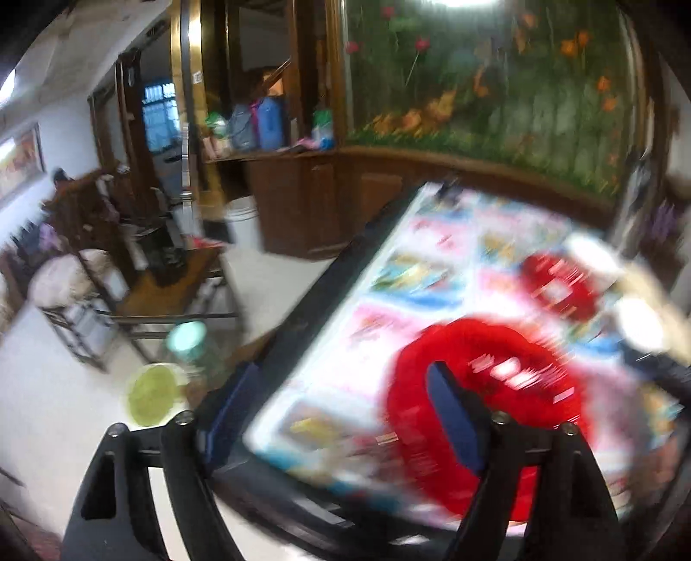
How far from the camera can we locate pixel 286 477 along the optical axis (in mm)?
179

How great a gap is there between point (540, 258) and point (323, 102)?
4.794 ft

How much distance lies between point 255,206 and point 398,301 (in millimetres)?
1583

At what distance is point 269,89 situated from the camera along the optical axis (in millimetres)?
1390

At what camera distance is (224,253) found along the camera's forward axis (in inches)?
75.06

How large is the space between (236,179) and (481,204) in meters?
1.818

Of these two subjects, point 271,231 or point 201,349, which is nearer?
point 201,349

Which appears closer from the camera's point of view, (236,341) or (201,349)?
(201,349)

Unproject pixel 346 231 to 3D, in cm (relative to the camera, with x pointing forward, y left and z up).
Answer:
(169.8, -2.4, 39.7)

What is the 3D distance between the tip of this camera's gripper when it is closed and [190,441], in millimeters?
83

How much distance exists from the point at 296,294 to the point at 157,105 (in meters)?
3.932

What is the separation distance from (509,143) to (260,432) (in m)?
1.533

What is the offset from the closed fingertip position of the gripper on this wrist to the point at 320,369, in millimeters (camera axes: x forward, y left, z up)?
(140, 23, -46)

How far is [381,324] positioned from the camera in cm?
31.8

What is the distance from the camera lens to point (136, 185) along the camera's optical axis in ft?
7.989

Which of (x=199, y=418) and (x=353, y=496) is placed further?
(x=353, y=496)

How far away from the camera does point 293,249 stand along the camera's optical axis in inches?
68.77

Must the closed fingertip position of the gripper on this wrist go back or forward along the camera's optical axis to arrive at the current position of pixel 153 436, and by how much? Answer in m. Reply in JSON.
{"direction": "back", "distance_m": 0.068}

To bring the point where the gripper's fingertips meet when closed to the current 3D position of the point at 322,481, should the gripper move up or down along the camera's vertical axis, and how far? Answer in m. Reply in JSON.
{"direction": "down", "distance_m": 0.120}

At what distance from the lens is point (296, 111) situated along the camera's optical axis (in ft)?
4.244

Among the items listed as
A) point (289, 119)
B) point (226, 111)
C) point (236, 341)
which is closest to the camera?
point (236, 341)

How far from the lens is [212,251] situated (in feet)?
3.297

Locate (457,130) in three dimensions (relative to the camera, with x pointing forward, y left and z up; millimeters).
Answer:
(1099, -597, 844)

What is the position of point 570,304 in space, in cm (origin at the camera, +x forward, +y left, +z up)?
(31.6, -37.4, -1.9)

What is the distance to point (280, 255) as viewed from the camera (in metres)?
1.824

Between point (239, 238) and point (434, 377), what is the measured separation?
2.003 metres

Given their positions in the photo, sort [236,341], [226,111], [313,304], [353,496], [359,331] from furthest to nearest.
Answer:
1. [226,111]
2. [236,341]
3. [313,304]
4. [359,331]
5. [353,496]
